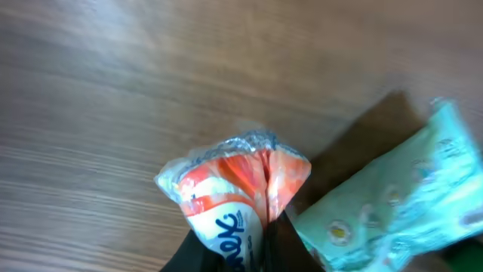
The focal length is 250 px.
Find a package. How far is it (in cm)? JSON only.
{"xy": [404, 208], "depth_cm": 13.9}
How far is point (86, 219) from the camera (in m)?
0.16
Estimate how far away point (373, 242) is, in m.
0.14
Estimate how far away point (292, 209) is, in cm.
16.7
